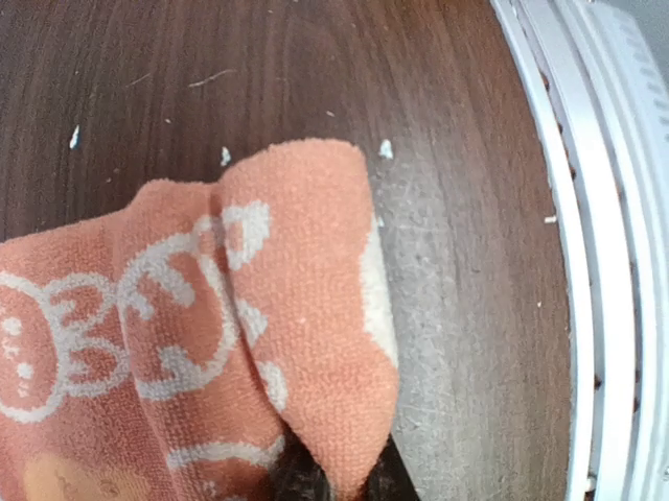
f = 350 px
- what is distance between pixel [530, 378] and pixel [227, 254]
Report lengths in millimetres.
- 111 mm
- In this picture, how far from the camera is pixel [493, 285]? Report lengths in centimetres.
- 11.3 cm
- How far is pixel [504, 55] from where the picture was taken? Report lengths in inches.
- 4.9 in
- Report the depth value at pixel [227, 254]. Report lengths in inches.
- 3.1 in
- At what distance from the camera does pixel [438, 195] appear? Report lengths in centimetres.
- 11.4 cm
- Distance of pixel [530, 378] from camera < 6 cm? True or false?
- false
